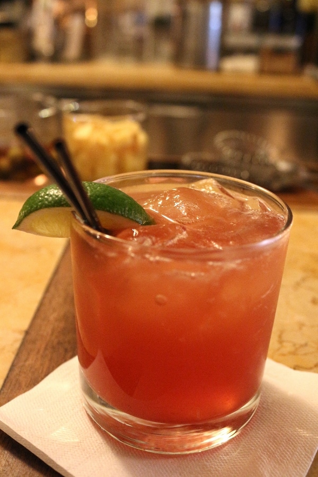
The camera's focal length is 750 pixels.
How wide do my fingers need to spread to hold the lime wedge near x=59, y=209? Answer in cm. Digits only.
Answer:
2.2
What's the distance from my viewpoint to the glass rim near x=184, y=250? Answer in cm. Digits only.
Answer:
27.4
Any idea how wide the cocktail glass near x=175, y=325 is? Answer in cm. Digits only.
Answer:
7.8
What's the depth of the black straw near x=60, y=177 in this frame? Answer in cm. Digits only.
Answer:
26.0
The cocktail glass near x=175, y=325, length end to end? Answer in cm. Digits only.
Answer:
11.2
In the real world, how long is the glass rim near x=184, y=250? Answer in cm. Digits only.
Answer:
8.3
